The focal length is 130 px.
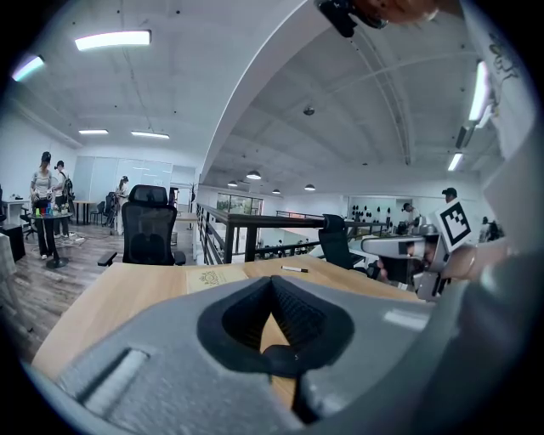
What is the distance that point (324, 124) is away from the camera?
305.9cm

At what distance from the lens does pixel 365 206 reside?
5672 millimetres

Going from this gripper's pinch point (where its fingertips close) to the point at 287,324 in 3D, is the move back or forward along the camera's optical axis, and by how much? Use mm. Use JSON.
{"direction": "back", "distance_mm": 31}

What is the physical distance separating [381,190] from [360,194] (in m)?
0.965

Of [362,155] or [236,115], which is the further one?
[362,155]

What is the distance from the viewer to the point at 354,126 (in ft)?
9.290

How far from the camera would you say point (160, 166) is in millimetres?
3442

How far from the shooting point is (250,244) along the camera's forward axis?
828mm

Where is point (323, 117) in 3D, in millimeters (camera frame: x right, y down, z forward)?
(1386, -2589, 2787)

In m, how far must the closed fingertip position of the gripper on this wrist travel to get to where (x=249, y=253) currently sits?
0.766

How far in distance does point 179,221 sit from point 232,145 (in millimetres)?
3915

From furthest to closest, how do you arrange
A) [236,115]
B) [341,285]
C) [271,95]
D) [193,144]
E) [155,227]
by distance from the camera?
[193,144]
[271,95]
[236,115]
[155,227]
[341,285]

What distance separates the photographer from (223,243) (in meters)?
0.903

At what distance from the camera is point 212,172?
5775mm

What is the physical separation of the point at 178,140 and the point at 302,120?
170.92 inches

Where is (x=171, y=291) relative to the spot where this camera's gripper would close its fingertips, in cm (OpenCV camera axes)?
(-35.5, 21.5, 22.7)

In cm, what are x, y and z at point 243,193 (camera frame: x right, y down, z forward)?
(-148.1, -114.7, 668.4)

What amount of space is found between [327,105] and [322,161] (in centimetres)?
327.0

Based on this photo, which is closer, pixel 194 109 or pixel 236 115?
pixel 236 115

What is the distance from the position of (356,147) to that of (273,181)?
448.0cm

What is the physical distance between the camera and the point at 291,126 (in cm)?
335.9

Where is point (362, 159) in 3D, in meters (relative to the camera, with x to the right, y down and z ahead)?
(3.924, -2.392, 4.578)

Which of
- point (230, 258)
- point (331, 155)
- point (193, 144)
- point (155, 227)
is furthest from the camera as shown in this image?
point (331, 155)

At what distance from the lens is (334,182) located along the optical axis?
18.863 feet

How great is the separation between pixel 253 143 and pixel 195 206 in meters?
3.284

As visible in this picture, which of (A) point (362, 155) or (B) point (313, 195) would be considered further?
(B) point (313, 195)

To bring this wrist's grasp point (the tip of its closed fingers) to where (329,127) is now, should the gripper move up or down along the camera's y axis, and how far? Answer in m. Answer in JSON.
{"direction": "up", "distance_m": 2.622}
